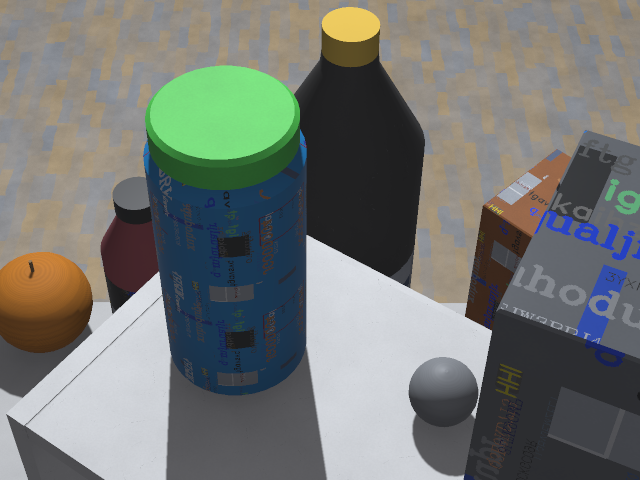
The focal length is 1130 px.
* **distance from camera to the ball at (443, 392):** 469 millimetres.
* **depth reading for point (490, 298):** 707 millimetres.
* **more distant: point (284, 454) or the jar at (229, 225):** Point (284, 454).
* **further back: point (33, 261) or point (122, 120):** Point (122, 120).
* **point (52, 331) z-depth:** 784 millimetres.
